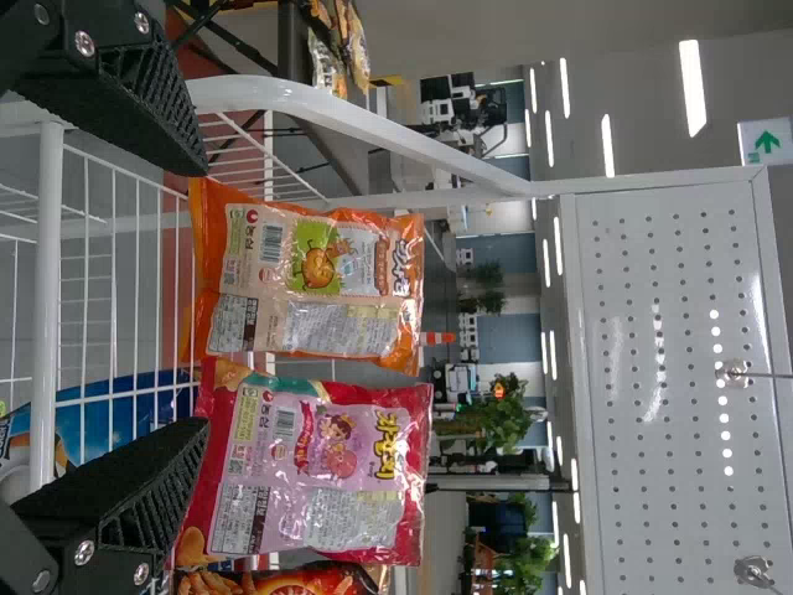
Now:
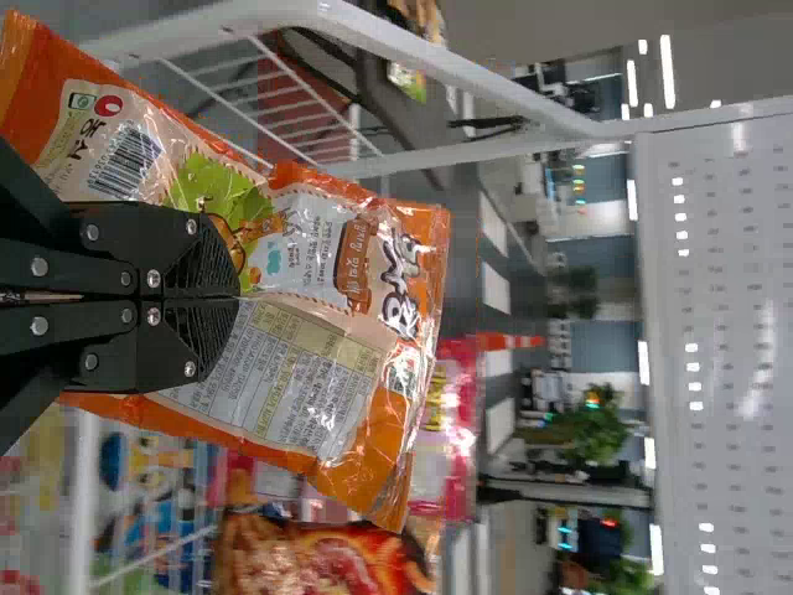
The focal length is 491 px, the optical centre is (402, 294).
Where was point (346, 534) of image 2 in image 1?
[300, 581]
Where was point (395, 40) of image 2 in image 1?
[359, 122]
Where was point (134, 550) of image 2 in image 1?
out of view
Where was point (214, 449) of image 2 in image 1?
hidden
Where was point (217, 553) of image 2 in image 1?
out of view
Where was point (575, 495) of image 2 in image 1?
[485, 484]
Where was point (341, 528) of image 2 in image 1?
[294, 575]
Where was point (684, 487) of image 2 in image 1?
[603, 509]
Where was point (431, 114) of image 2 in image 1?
hidden
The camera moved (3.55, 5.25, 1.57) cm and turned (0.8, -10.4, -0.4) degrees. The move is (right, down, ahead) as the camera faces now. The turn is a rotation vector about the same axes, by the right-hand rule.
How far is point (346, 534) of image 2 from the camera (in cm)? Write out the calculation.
Same point in image 1: (300, 581)
Lens distortion: small
Without the rotation = (300, 581) rotated by (-0.8, 10.4, 0.4) degrees = (388, 584)
Disparity in y = 584 - 534 = 50 px
Pixels from centre = 584 - 294 = 290 px
Depth = (focal length * move down - pixels from centre * move ahead) / disparity = (491 * 5.25 - 290 * 1.57) / 50 = (2577.75 - 455.3) / 50 = 2122.45 / 50 = 42.4 cm
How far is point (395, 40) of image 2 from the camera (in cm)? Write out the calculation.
Same point in image 1: (359, 122)
Lens distortion: small
Without the rotation = (359, 122) rotated by (-0.8, 10.4, 0.4) degrees = (450, 130)
Disparity in y = 130 - 40 = 90 px
Pixels from centre = 130 - 294 = -164 px
Depth = (focal length * move down - pixels from centre * move ahead) / disparity = (491 * 5.25 - (-164) * 1.57) / 90 = (2577.75 - (-257.48)) / 90 = 2835.23 / 90 = 31.5 cm
